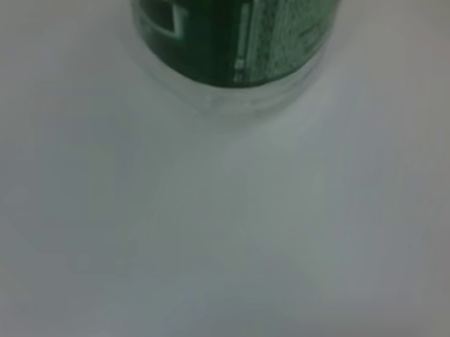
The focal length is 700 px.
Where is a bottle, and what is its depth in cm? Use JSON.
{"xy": [238, 6], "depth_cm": 15.3}
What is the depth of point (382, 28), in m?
0.23
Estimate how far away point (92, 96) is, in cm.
22.7
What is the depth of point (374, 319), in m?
0.21
